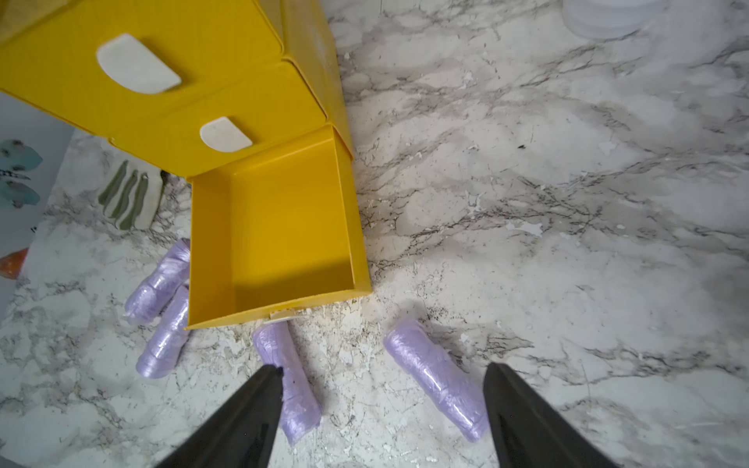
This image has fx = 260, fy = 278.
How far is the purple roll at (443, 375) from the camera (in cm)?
21.4
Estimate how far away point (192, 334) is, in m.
0.336
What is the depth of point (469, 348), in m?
0.251
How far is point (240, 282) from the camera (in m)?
0.329
